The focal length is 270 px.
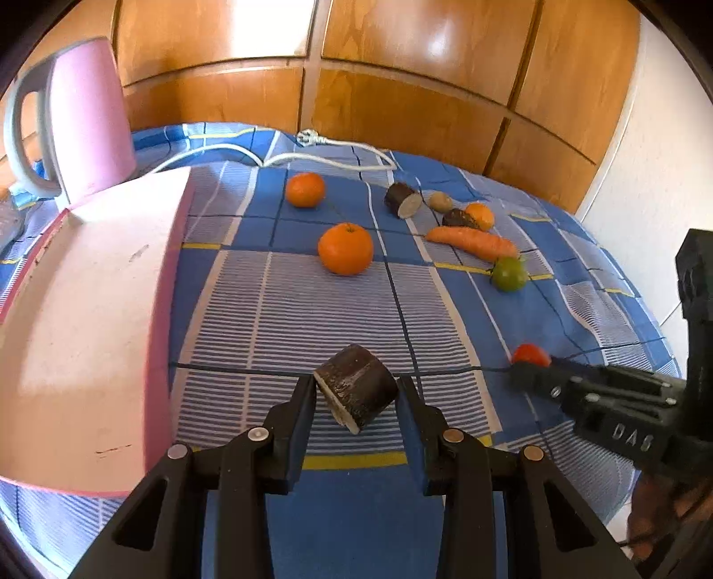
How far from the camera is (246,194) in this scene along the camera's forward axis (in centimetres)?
24.7

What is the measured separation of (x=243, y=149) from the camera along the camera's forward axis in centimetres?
33.6

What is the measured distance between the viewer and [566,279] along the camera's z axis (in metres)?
0.27

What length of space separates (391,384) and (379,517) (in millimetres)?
62

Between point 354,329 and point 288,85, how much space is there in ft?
1.38

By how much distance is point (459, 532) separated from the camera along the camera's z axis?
1.63 inches

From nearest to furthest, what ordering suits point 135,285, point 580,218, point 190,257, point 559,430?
point 559,430 → point 135,285 → point 190,257 → point 580,218

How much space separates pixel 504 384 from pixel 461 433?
0.10 meters

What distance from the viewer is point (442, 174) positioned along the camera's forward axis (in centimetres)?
38.6

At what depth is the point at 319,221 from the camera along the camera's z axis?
0.24 metres

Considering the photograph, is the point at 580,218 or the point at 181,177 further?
the point at 580,218

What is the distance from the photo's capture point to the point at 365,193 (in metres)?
0.29

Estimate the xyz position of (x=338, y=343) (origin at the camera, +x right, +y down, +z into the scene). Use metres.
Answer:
(-0.009, 0.019, 0.155)

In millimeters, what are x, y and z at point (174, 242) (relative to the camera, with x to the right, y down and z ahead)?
(-127, -47, 159)

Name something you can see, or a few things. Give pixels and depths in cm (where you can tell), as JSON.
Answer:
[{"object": "carrot", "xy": [470, 241], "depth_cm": 24.4}, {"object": "pink kettle", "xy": [85, 116]}, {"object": "large pink box", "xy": [85, 321]}, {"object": "dark brown cut chunk", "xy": [357, 386], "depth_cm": 10.0}, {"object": "green fruit", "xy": [509, 274], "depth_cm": 21.1}, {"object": "small brown fruit", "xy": [440, 201], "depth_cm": 29.2}]

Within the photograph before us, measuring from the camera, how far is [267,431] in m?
0.08

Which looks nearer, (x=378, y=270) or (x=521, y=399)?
(x=521, y=399)

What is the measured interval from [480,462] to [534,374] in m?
0.09
